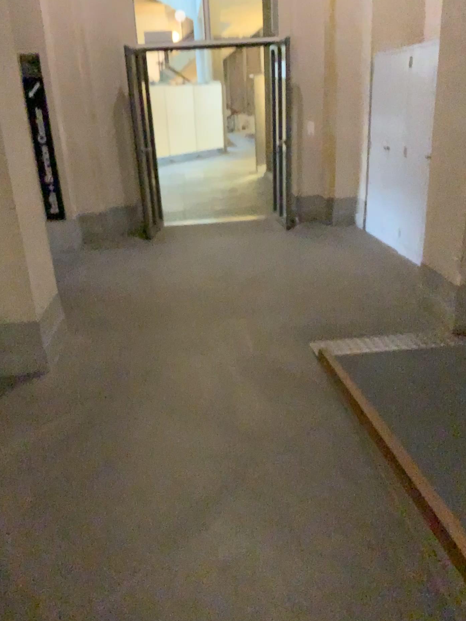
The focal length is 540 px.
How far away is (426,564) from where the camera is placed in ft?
6.24

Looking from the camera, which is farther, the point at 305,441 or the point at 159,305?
the point at 159,305

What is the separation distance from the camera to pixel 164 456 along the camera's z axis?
8.42ft

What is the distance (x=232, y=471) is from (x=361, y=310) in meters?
2.10

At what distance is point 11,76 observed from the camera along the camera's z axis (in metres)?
2.91

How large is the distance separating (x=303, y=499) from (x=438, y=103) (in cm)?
267

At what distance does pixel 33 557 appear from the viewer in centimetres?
202

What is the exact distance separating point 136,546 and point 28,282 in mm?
1828

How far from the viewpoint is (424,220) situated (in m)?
3.85

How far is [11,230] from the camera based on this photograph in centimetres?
311

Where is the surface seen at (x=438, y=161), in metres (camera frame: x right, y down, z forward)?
(1.37, -0.99, 3.60)

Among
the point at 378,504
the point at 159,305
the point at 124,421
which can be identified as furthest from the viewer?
the point at 159,305

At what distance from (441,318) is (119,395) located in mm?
2243

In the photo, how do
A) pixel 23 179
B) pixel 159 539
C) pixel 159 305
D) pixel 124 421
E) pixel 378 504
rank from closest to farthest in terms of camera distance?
1. pixel 159 539
2. pixel 378 504
3. pixel 124 421
4. pixel 23 179
5. pixel 159 305

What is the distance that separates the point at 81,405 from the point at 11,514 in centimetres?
86

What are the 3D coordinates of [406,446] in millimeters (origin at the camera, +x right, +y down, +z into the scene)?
(752, 589, 2358)

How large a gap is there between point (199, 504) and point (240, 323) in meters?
1.97

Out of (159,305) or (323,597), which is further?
(159,305)

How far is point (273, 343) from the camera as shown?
3720 mm

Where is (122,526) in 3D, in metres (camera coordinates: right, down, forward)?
(-0.44, 0.86, 2.15)

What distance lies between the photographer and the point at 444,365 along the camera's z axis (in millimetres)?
3191

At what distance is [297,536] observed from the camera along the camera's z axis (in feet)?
6.77
